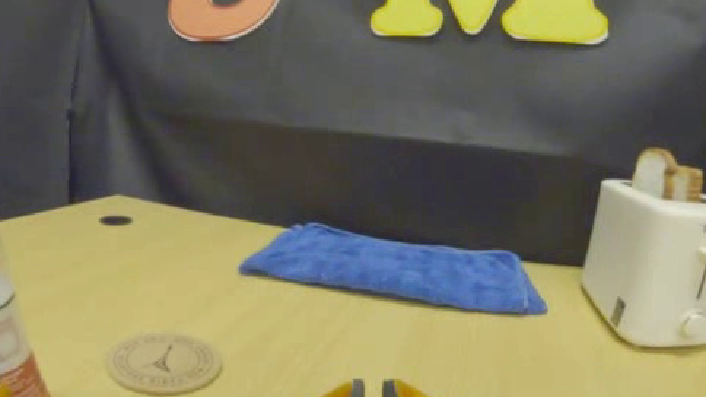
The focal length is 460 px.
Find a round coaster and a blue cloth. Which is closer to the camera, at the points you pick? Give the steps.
Round coaster: at (164, 362), depth ≈ 31.1 cm
Blue cloth: at (442, 275), depth ≈ 54.7 cm
Compare the depths: 31.1 < 54.7
Closer: round coaster
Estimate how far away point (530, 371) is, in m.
0.36
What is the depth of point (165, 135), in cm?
84.3
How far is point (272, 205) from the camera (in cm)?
77.1
